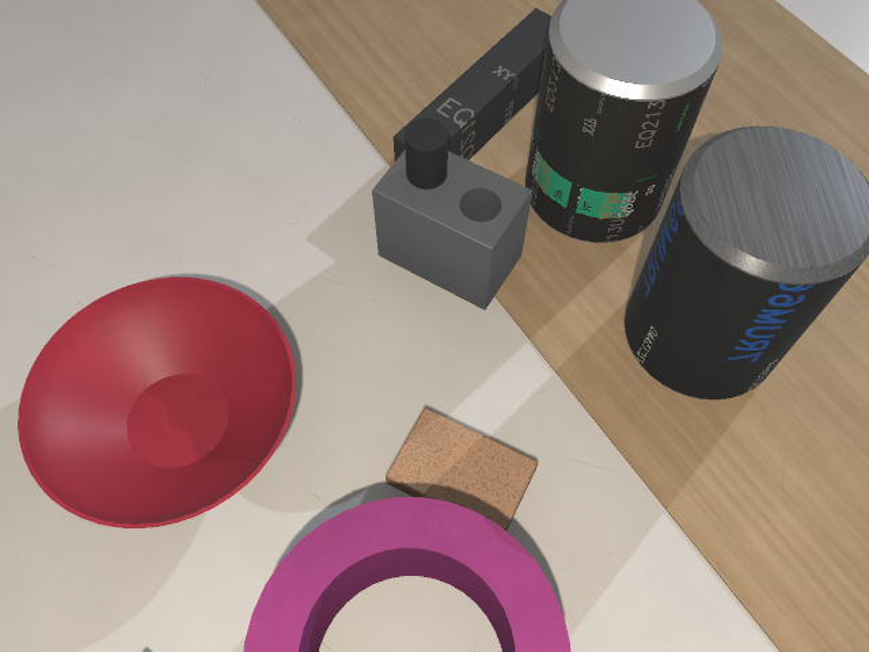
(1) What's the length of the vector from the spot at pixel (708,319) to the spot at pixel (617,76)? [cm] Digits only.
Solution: 10.5
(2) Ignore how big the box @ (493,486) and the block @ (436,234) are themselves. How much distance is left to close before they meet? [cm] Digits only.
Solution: 6.4
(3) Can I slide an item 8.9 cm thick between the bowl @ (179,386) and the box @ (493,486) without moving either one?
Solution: Nope.
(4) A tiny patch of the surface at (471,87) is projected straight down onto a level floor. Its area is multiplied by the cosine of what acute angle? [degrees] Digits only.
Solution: 0
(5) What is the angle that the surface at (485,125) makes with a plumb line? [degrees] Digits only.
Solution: 0
